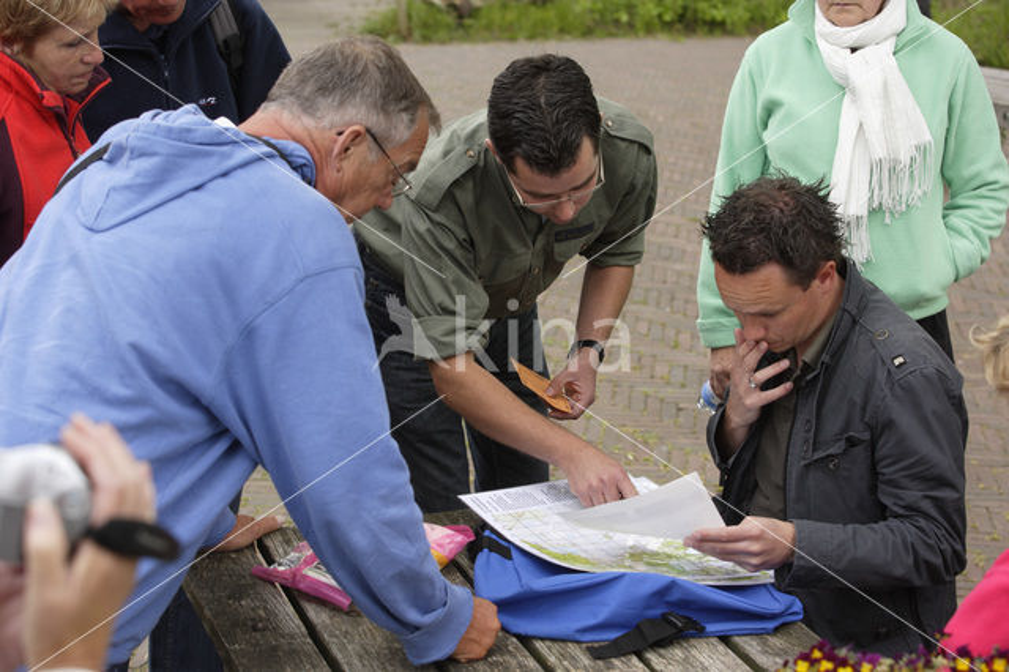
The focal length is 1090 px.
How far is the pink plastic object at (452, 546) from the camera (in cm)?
246.7
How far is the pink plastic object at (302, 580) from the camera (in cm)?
230.7
